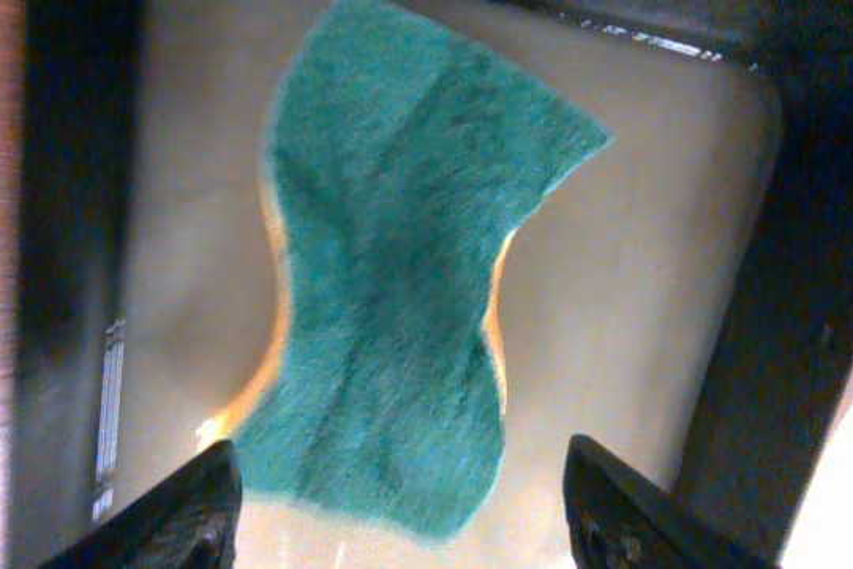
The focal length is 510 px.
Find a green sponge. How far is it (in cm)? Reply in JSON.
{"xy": [424, 144], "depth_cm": 11.2}
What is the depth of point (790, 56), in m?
0.132
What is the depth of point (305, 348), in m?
0.119
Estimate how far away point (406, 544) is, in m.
0.162
